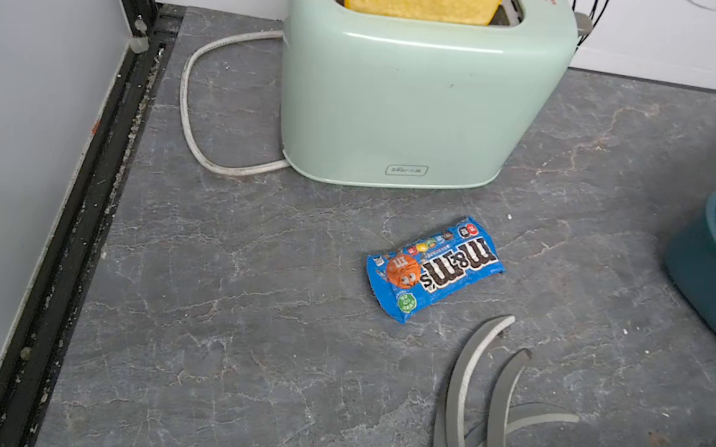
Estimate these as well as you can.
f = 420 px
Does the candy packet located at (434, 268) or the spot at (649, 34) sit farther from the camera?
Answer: the spot at (649, 34)
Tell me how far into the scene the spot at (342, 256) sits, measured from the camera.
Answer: 0.379 m
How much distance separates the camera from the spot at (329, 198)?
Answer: 0.408 m
